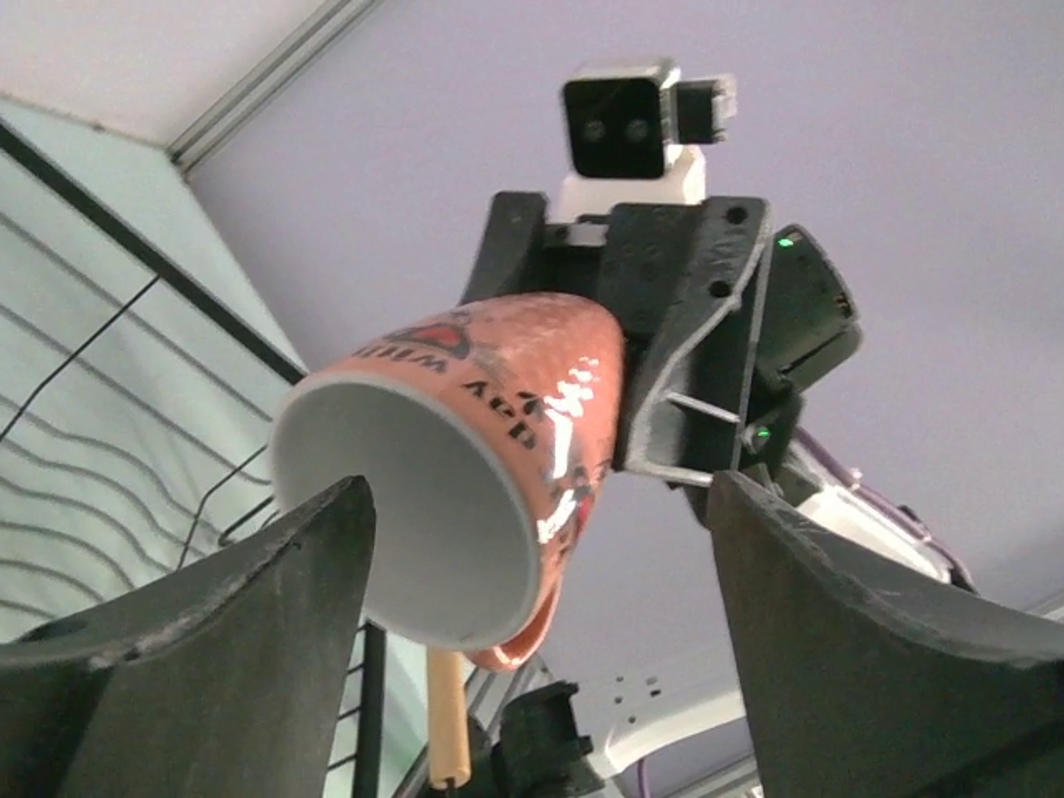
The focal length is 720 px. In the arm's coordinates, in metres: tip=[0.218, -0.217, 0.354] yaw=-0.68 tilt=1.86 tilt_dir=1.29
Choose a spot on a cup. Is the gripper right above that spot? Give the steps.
Cup: pixel (466, 411)
Spot straight below the gripper: (534, 485)
Offset right in the picture ≈ -0.025 m
Offset up in the picture ≈ -0.012 m (as if seen from straight overhead; perspective puts the point's pixel above the landing spot)
Picture right, in the arm's axes = (cos(yaw), sin(yaw)) = (cos(-0.68), sin(-0.68)) = (0.778, -0.629)
Picture up, in the arm's axes = (-sin(yaw), cos(yaw)) = (0.629, 0.778)
Move = offset right × picture right + offset up × picture up = -0.025 × (0.778, -0.629) + (-0.012) × (0.629, 0.778) = (-0.027, 0.006) m
Goal = tip + move = (0.218, -0.217) + (-0.027, 0.006) = (0.191, -0.211) m
Distance to move = √((-0.027)² + 0.006²) = 0.028 m
Lined up (within 0.02 m)? 0.028 ≥ 0.02, so no
